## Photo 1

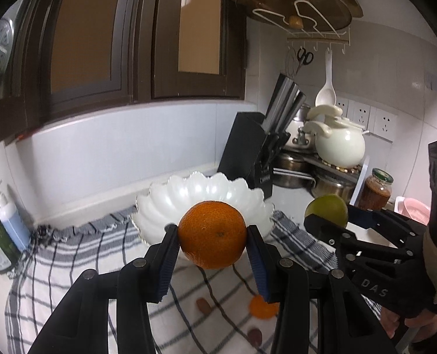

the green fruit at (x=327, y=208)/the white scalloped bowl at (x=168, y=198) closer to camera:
green fruit
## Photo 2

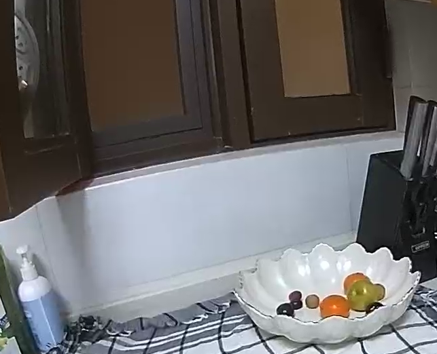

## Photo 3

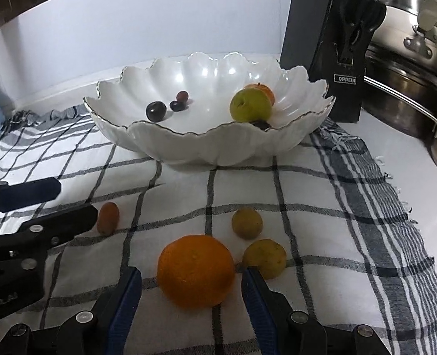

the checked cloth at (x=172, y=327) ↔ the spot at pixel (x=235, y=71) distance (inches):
14.3
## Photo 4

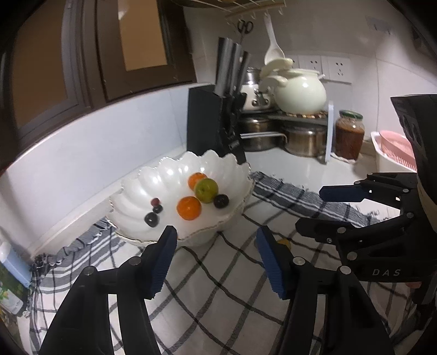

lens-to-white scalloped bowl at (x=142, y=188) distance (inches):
14.7
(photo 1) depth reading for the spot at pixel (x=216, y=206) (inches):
4.5
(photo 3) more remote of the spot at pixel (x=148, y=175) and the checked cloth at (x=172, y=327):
spot at pixel (x=148, y=175)
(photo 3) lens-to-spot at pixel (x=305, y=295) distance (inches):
5.2
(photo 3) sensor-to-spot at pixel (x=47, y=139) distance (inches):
12.4
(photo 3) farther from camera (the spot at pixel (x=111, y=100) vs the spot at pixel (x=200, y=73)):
spot at pixel (x=200, y=73)
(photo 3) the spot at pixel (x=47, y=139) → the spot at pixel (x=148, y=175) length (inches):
9.4
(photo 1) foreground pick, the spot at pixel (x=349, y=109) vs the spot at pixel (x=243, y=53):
spot at pixel (x=349, y=109)
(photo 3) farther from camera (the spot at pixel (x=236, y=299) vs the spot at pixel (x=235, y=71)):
spot at pixel (x=235, y=71)
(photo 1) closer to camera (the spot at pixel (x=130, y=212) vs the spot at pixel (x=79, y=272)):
spot at pixel (x=79, y=272)
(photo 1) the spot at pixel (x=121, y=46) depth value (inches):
14.7
